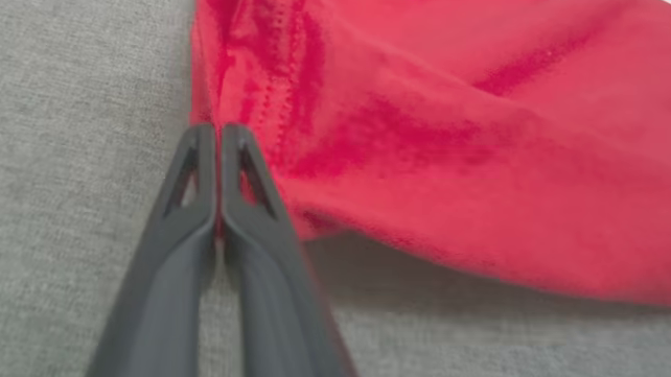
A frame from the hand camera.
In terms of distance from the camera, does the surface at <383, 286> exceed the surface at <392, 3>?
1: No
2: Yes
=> 1
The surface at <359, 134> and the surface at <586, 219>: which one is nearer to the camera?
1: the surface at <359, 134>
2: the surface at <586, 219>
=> 1
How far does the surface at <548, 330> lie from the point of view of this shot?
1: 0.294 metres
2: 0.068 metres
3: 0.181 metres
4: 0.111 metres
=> 3
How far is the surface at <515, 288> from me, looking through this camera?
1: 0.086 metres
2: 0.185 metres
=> 2
